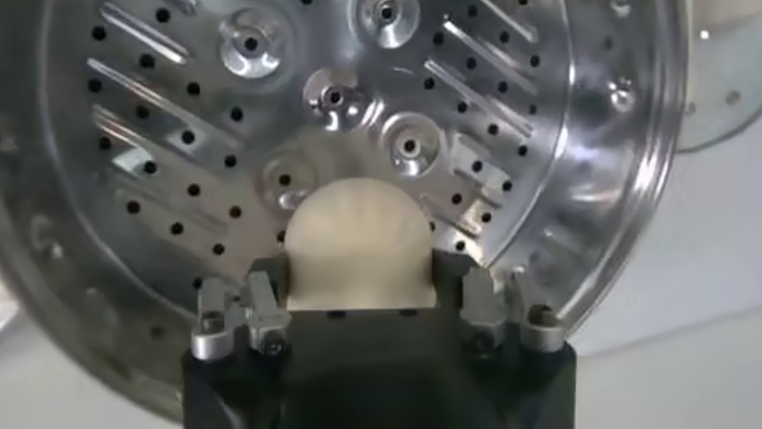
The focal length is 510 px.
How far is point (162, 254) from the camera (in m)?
0.255
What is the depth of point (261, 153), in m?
0.261
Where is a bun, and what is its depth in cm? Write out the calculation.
Position in the image: (361, 245)
Opposite edges: (284, 245), (432, 241)
Span in pixels = √((432 - 284)² + (245 - 241)²) = 148 px
Physical span ≈ 6.7 cm
Depth = focal length × physical span / span in pixels = 510 × 6.7 / 148 = 23.1 cm
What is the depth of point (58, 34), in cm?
22.6
